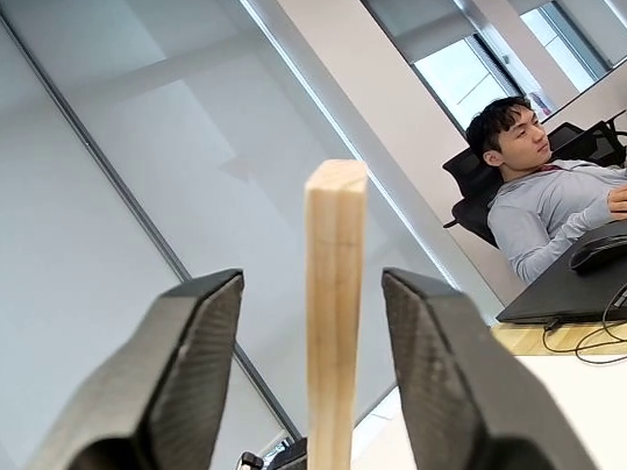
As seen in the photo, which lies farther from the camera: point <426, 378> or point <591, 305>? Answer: Comparing how far point <426, 378> and point <591, 305> are from the camera, the farther is point <591, 305>.
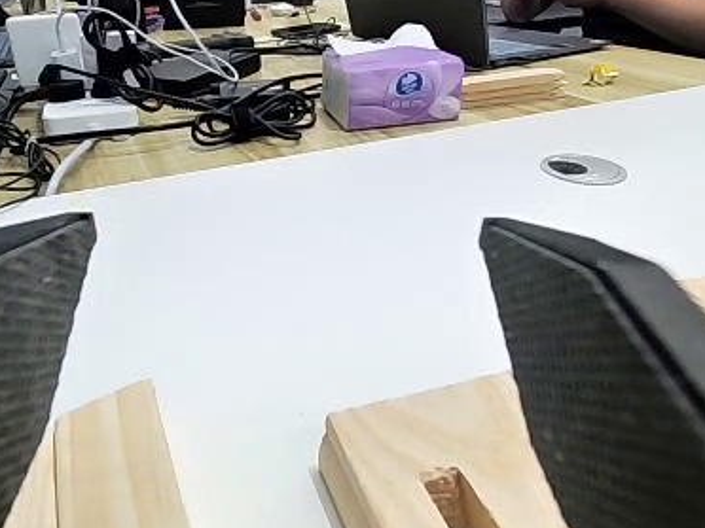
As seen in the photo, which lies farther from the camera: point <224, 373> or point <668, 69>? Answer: Comparing how far point <224, 373> and point <668, 69> are from the camera, the farther is point <668, 69>.
